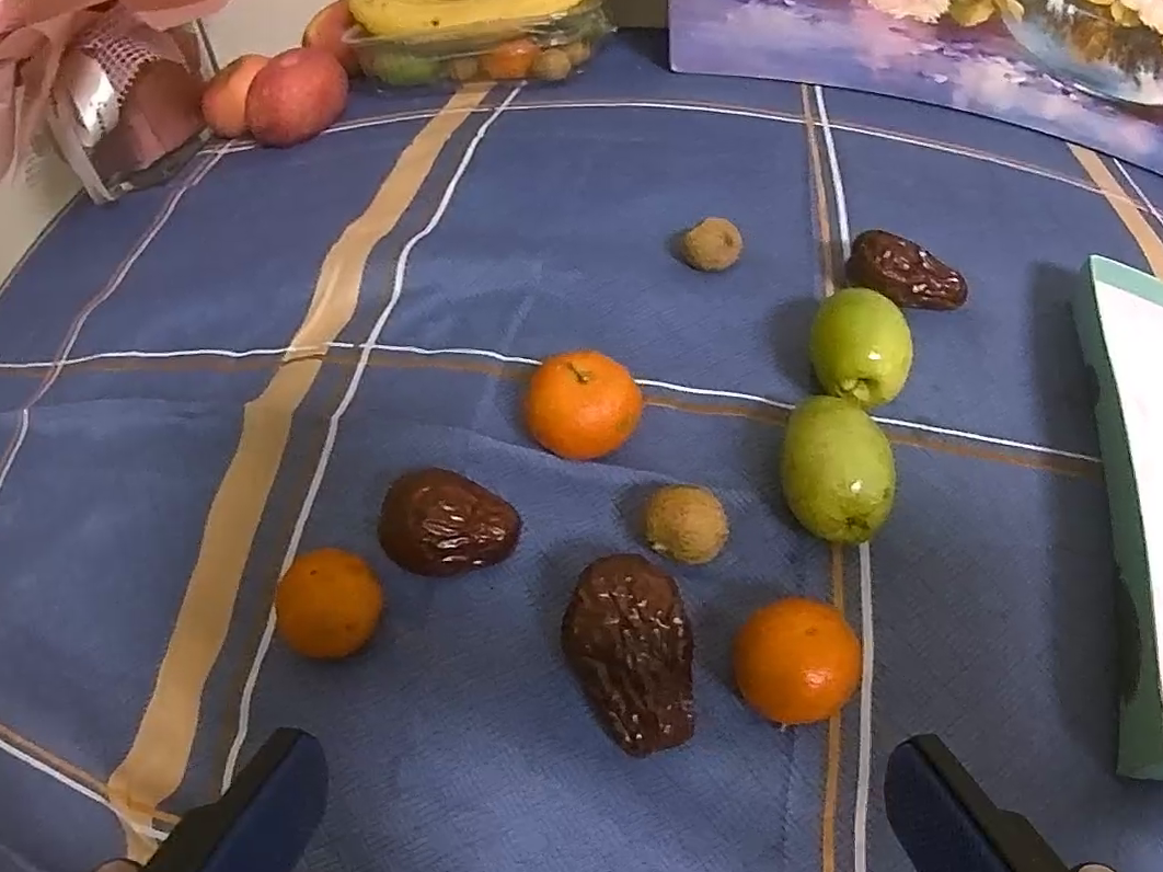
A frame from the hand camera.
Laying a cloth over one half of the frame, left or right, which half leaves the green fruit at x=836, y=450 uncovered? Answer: left
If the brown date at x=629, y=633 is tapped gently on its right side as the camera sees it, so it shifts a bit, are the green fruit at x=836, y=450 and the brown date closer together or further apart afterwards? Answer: further apart
